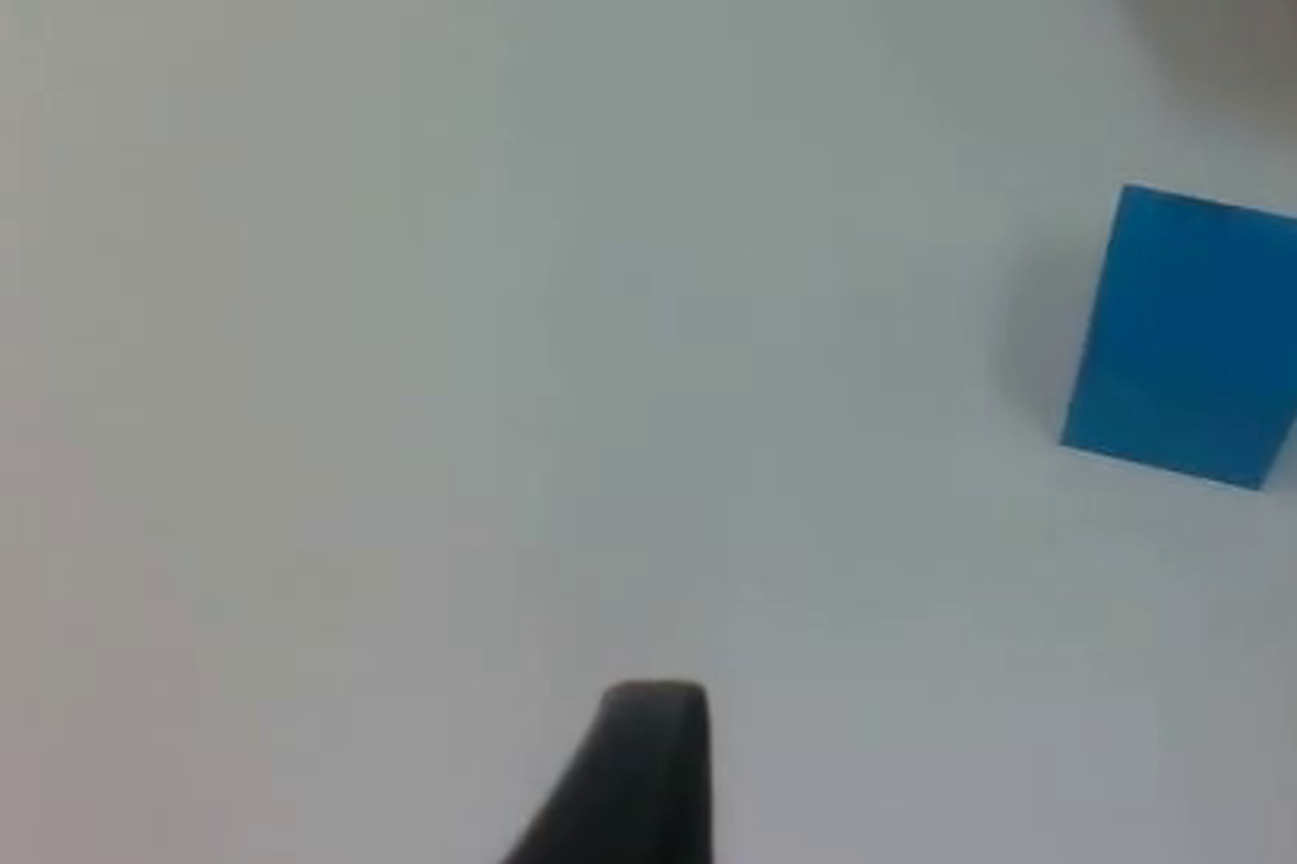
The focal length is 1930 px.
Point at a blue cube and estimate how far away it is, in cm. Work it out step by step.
Position in the image: (1197, 333)
Endpoints: (1169, 471), (1232, 206)
Span in the image = √((1232 − 1169)² + (471 − 206)²) = 272 px
True span ≈ 6.6 cm
Distance = focal length × true span ÷ span in the image = 1930 × 6.6 ÷ 272 = 46.8 cm
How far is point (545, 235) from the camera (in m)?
0.518
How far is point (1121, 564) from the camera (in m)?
0.464
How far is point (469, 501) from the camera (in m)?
0.476
